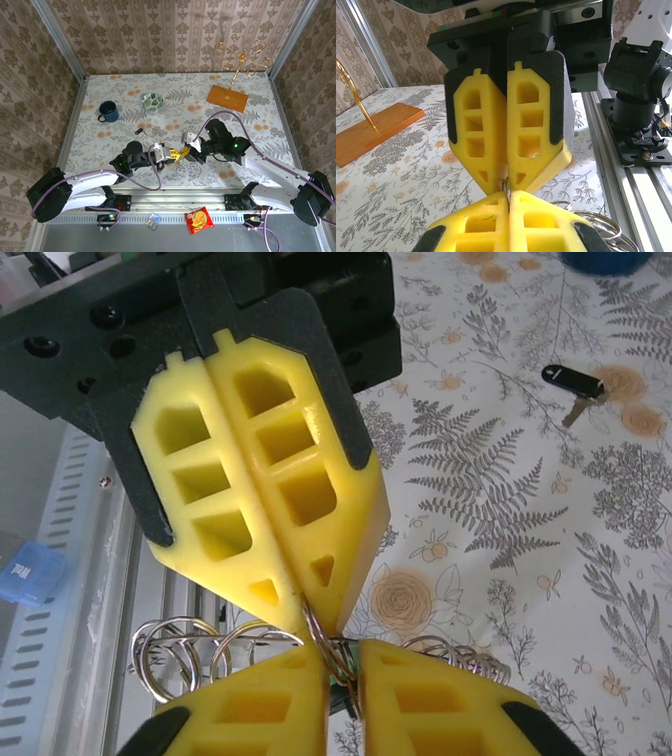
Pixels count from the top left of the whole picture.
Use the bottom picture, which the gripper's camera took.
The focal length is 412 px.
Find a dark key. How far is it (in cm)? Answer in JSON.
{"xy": [572, 380], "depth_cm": 32.8}
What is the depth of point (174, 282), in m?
0.09
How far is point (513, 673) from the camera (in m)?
0.23
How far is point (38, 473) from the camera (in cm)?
35.4
